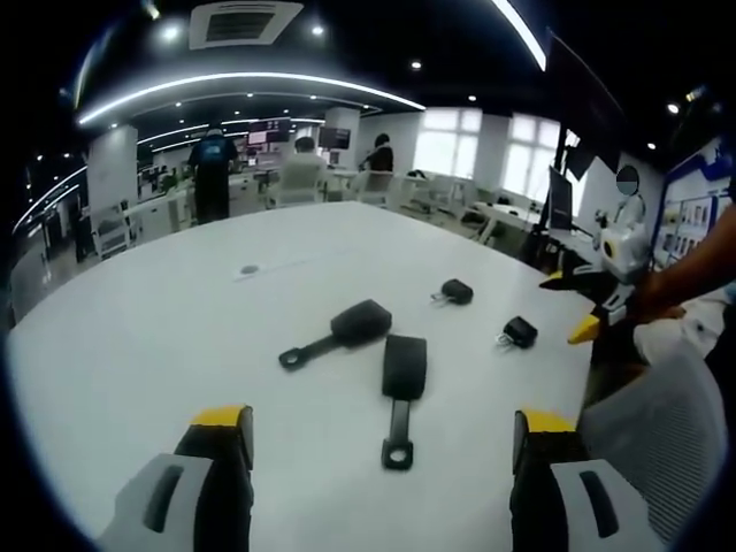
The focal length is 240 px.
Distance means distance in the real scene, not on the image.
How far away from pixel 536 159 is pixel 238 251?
12.960 ft

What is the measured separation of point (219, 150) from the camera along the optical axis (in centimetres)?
180.1

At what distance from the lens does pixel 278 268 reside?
1.540 feet

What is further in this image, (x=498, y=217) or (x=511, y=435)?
(x=498, y=217)

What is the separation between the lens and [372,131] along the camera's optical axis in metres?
4.708

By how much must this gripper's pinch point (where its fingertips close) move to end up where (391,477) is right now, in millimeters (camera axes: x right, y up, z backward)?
(8, -98, -50)

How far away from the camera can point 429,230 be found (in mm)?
812

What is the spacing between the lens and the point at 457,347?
31.8 centimetres

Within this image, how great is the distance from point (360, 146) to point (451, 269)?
572.6 centimetres

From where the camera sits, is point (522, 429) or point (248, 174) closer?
point (522, 429)

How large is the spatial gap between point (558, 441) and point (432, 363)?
0.759ft

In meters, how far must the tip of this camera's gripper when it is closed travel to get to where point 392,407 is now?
0.130

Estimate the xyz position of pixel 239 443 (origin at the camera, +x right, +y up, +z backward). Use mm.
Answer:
(-51, -55, -67)

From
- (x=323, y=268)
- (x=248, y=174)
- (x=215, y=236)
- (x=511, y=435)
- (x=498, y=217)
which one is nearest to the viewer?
(x=511, y=435)

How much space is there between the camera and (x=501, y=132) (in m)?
2.889

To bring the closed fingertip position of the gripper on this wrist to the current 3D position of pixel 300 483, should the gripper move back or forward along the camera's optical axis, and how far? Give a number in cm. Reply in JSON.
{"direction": "forward", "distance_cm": 3.5}

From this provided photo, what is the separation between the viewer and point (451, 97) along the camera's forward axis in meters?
3.117

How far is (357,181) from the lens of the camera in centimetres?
269.8

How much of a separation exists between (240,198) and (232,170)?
487 mm

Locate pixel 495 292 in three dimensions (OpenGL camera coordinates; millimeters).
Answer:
(243, 4, -467)

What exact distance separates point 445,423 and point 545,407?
140 millimetres

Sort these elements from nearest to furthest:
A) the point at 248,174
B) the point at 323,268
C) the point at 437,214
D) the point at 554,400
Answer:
the point at 554,400, the point at 323,268, the point at 248,174, the point at 437,214

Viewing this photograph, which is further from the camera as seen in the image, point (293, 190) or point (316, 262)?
point (293, 190)

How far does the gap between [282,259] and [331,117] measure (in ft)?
18.578

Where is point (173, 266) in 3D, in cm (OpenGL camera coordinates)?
(-51.4, 7.1, -44.7)

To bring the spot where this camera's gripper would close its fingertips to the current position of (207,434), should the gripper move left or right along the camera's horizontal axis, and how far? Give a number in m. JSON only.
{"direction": "left", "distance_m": 0.067}

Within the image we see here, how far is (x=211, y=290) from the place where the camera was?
377 millimetres
